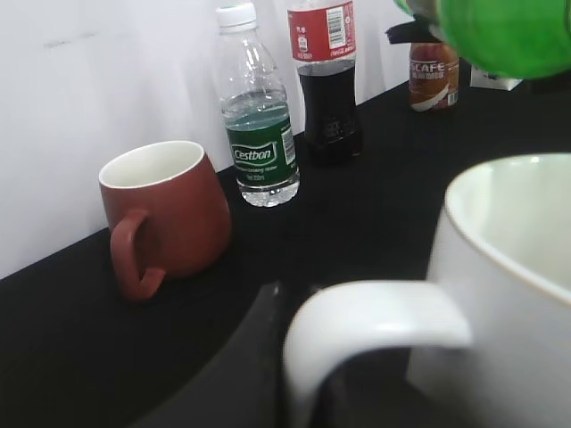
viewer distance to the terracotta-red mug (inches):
10.9
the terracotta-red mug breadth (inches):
3.2
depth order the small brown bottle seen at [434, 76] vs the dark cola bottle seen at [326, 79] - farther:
small brown bottle
